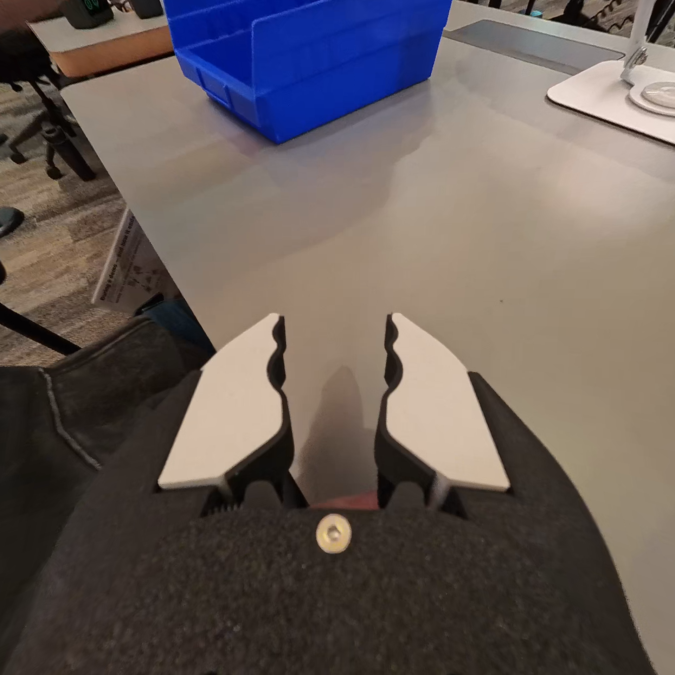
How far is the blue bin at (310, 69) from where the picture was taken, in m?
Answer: about 0.294 meters
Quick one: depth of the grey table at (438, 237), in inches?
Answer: about 9.7 inches
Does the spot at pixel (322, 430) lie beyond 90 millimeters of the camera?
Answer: yes
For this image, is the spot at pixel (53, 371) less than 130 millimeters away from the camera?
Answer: no
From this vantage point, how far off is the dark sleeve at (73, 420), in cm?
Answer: about 24.5 centimeters
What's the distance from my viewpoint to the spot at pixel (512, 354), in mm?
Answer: about 187 millimeters
